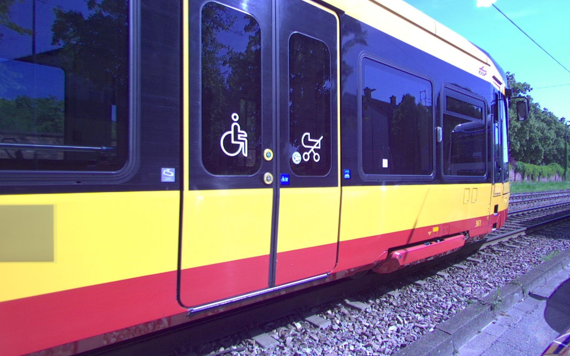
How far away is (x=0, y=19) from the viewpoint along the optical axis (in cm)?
166

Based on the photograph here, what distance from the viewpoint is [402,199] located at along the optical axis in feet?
12.4

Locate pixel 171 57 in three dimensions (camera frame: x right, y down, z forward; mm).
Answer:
(-728, -745, 2179)

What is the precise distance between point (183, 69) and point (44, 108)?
0.79 meters

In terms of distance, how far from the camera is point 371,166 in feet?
11.3

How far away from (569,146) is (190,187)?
9154 cm

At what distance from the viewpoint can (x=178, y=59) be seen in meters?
2.10

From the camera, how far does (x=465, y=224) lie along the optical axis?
483 cm

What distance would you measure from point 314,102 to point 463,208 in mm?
3015

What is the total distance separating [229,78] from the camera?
2.44 meters

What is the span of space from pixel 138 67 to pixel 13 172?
0.82 meters

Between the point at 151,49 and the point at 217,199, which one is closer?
the point at 151,49

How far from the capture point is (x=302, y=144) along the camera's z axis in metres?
3.38

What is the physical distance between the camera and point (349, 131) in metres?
6.63

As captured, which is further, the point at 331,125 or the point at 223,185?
the point at 331,125

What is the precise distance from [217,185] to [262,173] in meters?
0.42

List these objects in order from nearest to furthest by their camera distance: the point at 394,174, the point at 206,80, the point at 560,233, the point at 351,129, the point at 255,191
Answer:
the point at 206,80 → the point at 255,191 → the point at 394,174 → the point at 351,129 → the point at 560,233

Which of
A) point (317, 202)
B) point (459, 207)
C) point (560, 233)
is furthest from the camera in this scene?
point (560, 233)

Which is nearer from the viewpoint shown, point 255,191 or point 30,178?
point 30,178

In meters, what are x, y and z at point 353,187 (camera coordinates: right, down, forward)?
(0.66, 0.09, 3.27)

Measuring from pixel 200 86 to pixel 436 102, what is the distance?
305 cm

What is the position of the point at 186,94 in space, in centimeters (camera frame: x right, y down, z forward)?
(-64, -53, 222)

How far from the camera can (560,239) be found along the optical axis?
7562mm
